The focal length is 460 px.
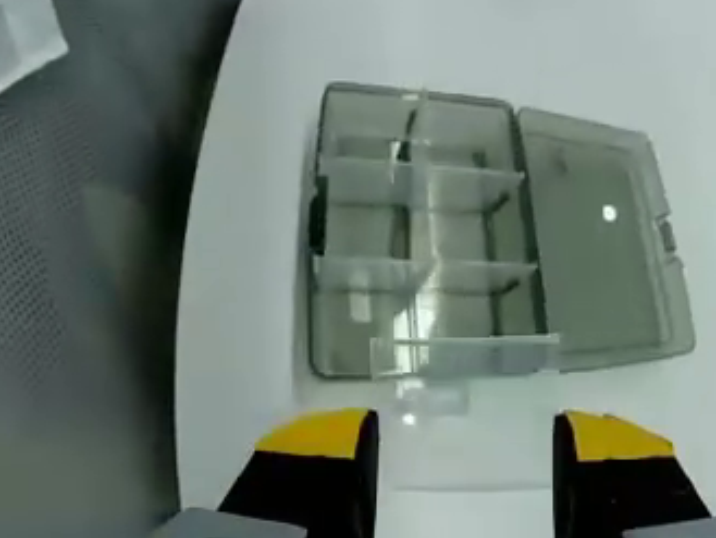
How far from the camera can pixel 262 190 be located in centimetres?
27.7

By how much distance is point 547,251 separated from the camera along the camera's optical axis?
251mm

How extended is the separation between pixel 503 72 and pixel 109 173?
0.949ft

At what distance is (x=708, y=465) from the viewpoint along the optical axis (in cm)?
23.9

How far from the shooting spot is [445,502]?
0.760 feet

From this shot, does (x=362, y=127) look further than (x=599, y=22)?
No

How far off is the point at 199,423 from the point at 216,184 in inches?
5.56

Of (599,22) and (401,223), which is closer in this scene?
(401,223)

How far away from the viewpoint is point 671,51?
0.356 metres

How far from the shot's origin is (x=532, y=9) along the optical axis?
1.142 ft

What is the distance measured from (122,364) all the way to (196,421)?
5.1 cm

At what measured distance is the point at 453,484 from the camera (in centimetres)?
23.5

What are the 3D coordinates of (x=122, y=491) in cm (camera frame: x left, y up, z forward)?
(13.0, -11.8, 20.1)

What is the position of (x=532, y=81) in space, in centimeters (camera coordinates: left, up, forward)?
(-13.3, 14.7, 32.1)

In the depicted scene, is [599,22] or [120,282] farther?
[599,22]

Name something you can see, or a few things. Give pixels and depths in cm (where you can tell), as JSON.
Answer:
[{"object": "box", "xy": [414, 231], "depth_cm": 27.6}, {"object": "mesh chair", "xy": [9, 308]}]

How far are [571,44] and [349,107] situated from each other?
9.04 inches

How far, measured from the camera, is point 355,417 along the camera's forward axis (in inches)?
4.11
